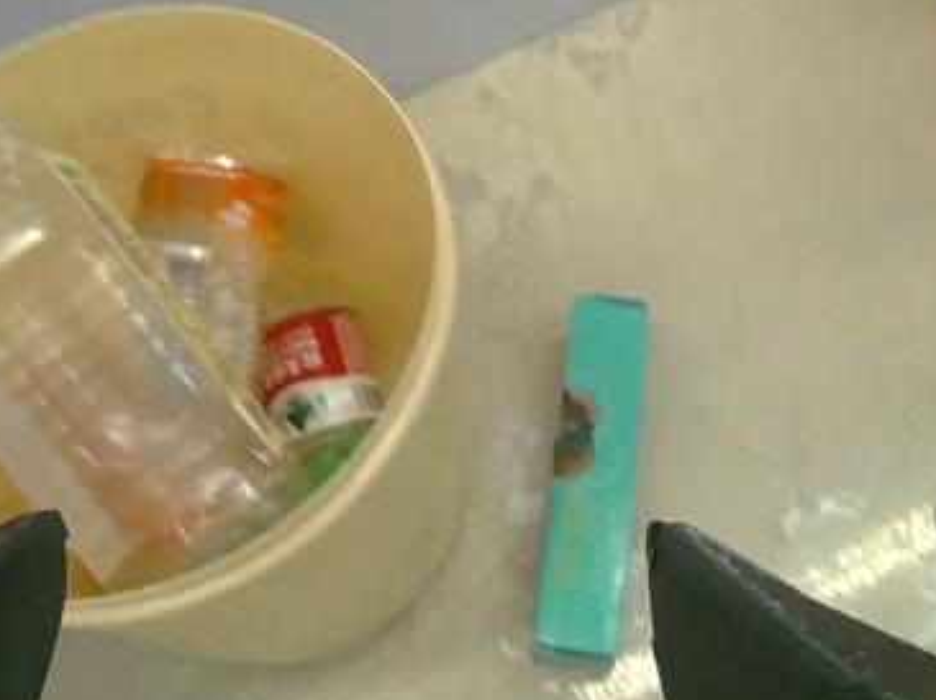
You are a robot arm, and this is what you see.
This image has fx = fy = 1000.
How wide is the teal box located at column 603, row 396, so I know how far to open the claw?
About 0.039 m across.
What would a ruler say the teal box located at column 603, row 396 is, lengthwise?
It measures roughly 0.186 m.
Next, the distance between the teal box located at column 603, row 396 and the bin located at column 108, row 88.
Just about 0.277 m.
